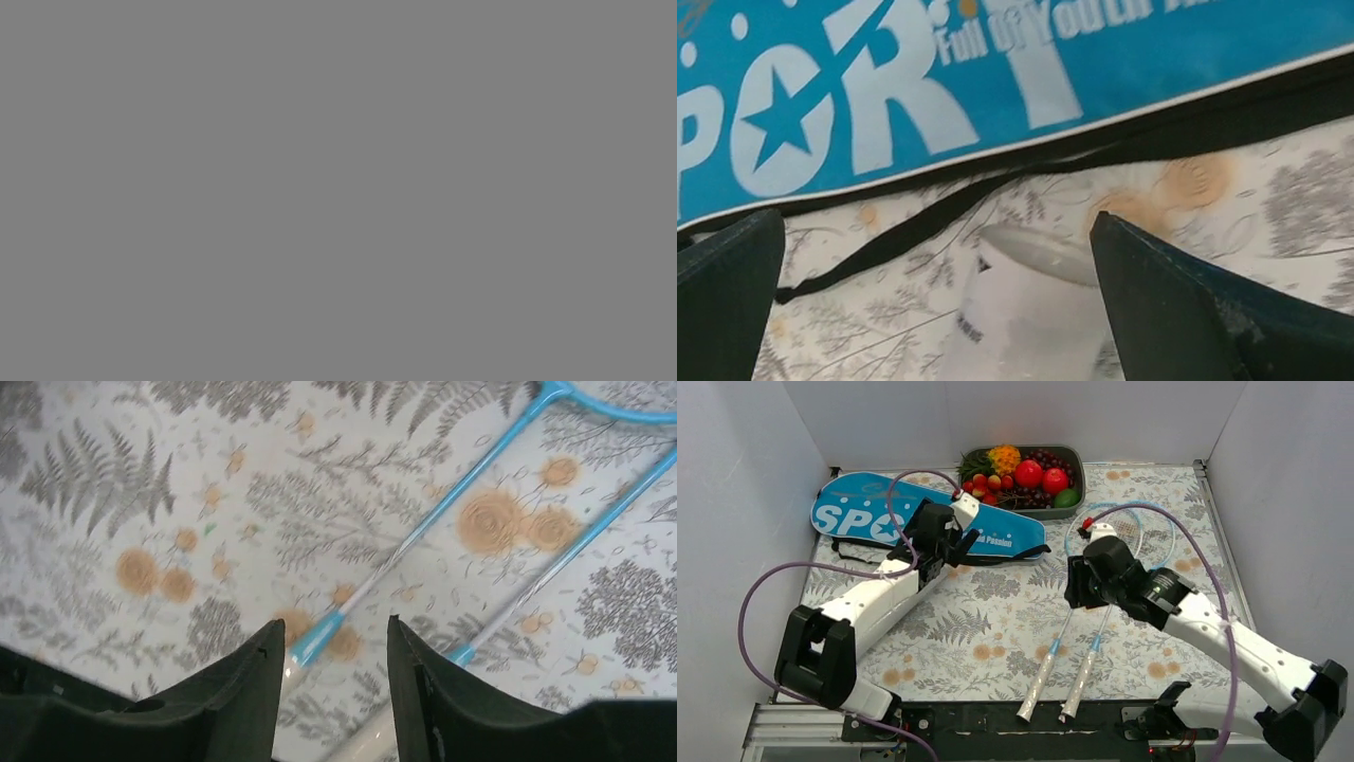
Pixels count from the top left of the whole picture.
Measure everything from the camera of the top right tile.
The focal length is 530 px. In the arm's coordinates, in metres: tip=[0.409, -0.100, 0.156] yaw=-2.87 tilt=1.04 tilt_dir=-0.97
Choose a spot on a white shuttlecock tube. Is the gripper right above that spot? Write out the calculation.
White shuttlecock tube: at (1015, 359)
Spot straight below the gripper: (1073, 215)
Offset right in the picture: about -0.007 m
Offset up in the picture: about -0.057 m
Picture right, in the arm's axes = (cos(yaw), sin(yaw)) = (cos(-2.87), sin(-2.87)) = (-0.963, -0.268)
Picture up, in the arm's axes = (-sin(yaw), cos(yaw)) = (0.268, -0.963)
Move = offset right * picture right + offset up * picture up = -0.007 * (-0.963, -0.268) + (-0.057) * (0.268, -0.963) = (-0.009, 0.057) m
Target = tip + move = (0.409, -0.100) + (-0.009, 0.057) = (0.400, -0.043) m
Length of the move = sqrt((-0.009)^2 + 0.057^2) = 0.058 m
Lined up (within 0.02 m)? 0.058 >= 0.02, so no
